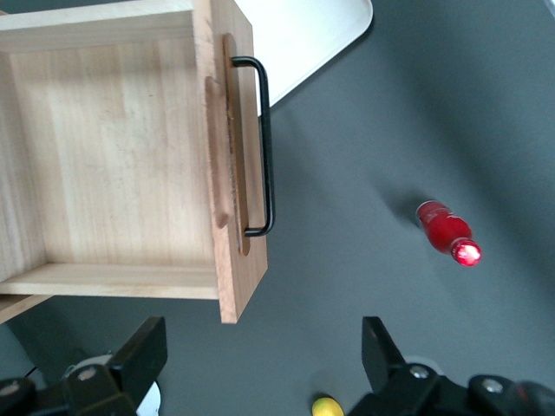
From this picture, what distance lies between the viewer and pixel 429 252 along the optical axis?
55.7 centimetres

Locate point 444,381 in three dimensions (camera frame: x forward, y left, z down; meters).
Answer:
(0.096, -0.047, 0.050)

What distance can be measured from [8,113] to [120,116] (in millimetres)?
137

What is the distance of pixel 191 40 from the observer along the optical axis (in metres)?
0.362

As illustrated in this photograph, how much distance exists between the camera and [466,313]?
1.851ft

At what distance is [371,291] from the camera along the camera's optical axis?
589 millimetres

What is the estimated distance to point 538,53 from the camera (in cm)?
47.5

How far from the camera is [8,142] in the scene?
397 mm

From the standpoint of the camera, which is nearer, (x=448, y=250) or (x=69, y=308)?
(x=448, y=250)

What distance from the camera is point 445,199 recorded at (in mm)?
536

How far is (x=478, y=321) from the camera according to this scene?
56.3 cm

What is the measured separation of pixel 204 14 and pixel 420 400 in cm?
29.0

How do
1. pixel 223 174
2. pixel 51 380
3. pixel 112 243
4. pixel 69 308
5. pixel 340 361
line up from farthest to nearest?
pixel 51 380 → pixel 69 308 → pixel 340 361 → pixel 112 243 → pixel 223 174

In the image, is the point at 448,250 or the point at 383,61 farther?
the point at 383,61

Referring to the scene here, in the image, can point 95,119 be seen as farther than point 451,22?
No

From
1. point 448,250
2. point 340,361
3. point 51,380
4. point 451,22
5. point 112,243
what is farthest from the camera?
point 51,380

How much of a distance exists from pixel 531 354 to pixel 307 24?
65.8cm

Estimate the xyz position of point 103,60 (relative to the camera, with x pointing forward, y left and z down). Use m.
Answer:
(0.384, 0.207, -0.172)

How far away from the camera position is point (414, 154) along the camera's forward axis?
53.2 cm

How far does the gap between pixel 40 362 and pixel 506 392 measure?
3.240 feet

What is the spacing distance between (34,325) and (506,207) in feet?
3.247

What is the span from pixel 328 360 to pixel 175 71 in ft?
1.812

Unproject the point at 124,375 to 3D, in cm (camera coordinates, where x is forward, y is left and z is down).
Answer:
(10.5, 5.0, 5.3)
